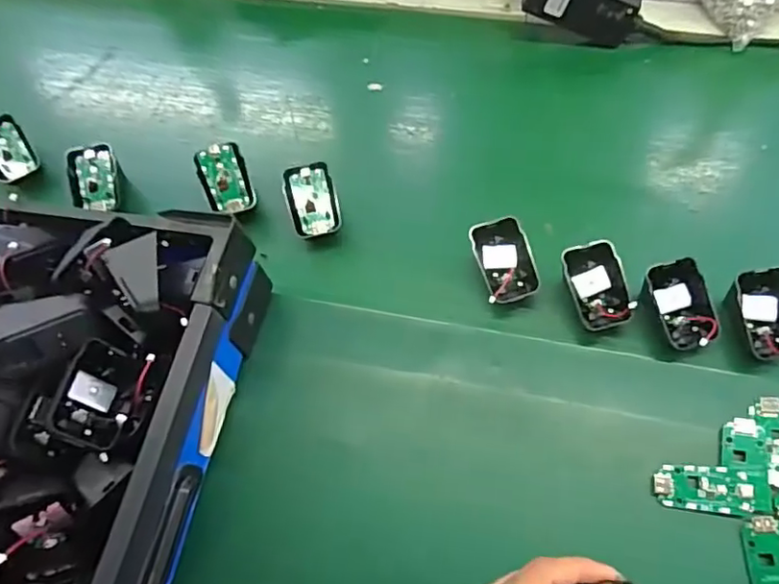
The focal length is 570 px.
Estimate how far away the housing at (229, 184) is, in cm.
52.3
